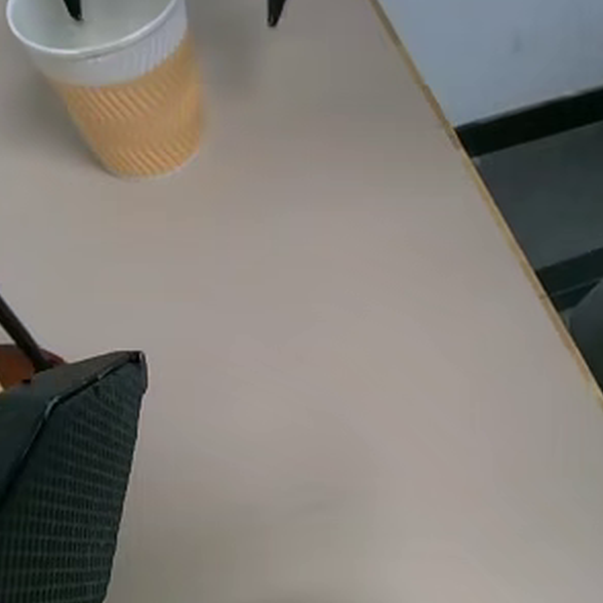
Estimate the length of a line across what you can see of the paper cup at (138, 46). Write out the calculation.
Real span ≈ 6.1 cm
Opposite edges: (62, 98), (184, 16)
Apparent span = √((184 - 62)² + (98 - 16)²) = 147 px
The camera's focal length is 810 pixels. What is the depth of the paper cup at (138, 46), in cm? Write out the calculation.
Distance = focal length × real span / apparent span = 810 × 6.1 / 147 = 33.6 cm
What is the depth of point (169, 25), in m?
0.319
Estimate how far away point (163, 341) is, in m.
0.330
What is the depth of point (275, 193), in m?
0.364
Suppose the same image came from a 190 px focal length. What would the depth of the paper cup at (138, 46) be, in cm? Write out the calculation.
Distance = focal length × real span / apparent span = 190 × 6.1 / 147 = 7.9 cm
